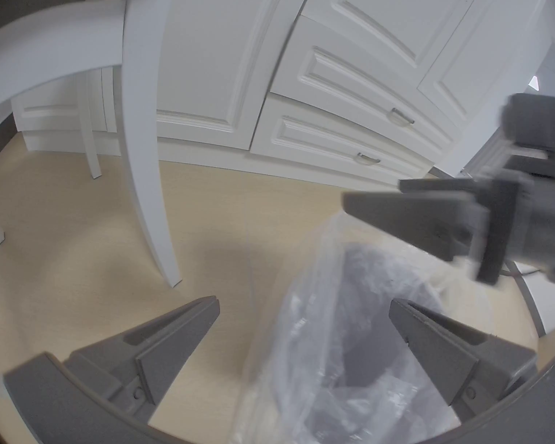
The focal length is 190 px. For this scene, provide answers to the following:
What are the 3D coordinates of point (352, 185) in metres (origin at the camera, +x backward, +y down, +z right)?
(-0.708, -0.147, 0.299)

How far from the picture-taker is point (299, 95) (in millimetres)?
387

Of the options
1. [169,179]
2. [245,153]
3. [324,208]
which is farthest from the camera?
[324,208]

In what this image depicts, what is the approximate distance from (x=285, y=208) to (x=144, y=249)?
36.7 cm

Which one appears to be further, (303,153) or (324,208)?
(324,208)

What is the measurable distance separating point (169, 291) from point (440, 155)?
102.4 centimetres

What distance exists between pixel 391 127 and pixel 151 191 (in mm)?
624

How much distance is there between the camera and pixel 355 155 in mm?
577

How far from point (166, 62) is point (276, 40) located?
0.781 ft

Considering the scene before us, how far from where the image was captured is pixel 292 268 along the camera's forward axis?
42.5cm

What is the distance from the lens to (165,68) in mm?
300

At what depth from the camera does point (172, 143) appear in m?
0.461

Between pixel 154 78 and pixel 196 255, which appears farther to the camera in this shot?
pixel 196 255

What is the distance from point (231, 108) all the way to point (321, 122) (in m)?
0.239

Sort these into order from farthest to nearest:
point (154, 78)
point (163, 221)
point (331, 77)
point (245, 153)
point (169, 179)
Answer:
1. point (245, 153)
2. point (169, 179)
3. point (331, 77)
4. point (163, 221)
5. point (154, 78)

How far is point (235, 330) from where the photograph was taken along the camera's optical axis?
0.317 metres

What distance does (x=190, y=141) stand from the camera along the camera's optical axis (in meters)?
0.467

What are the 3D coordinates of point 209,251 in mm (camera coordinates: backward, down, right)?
(-395, 63, -146)

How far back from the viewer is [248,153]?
528mm

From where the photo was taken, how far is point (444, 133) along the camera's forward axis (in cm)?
50.5

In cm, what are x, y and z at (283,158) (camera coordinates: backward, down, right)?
(-54.9, -19.2, 1.6)

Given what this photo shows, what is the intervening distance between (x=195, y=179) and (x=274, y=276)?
1.110 feet

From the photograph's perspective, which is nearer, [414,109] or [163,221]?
[163,221]
